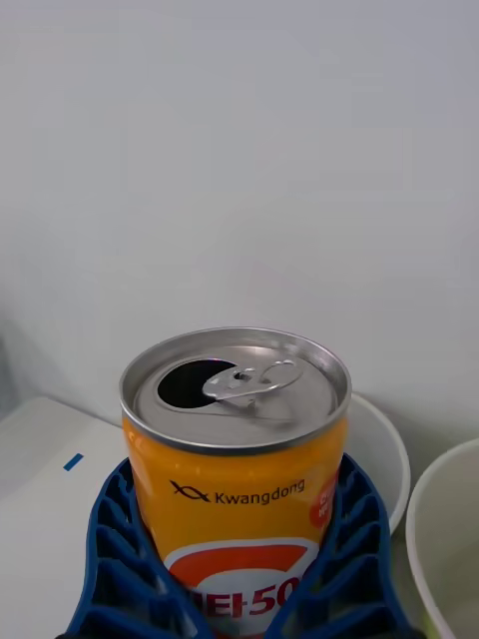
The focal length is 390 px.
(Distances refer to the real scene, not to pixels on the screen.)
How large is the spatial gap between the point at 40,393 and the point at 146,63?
0.751m

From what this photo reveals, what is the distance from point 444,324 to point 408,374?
6.6 cm

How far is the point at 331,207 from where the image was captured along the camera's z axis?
318 mm

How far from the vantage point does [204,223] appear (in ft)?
1.296

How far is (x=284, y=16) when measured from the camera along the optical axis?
0.886ft

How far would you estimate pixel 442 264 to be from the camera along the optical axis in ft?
0.963

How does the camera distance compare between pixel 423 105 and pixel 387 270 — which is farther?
pixel 387 270

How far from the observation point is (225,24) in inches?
11.52

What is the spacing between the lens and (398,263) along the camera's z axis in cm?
31.0

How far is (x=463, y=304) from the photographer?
300 mm

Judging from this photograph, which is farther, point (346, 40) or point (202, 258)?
point (202, 258)

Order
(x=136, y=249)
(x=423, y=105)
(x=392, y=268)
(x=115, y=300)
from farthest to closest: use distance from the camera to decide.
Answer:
(x=115, y=300) > (x=136, y=249) > (x=392, y=268) > (x=423, y=105)

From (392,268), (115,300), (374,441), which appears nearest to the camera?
(392,268)

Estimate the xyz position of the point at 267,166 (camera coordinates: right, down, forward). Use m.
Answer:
(0.028, -0.133, 0.333)

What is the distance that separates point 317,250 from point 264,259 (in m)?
0.055

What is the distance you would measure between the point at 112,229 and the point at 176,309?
122 millimetres

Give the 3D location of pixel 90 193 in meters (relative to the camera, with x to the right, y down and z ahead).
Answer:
(-0.170, -0.151, 0.456)

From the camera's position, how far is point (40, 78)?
405 millimetres

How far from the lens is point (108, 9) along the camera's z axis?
333mm

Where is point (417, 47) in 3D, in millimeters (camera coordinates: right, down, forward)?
(113, -171, 241)

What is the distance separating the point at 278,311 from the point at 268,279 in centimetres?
3.6

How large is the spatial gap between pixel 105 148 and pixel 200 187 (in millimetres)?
122
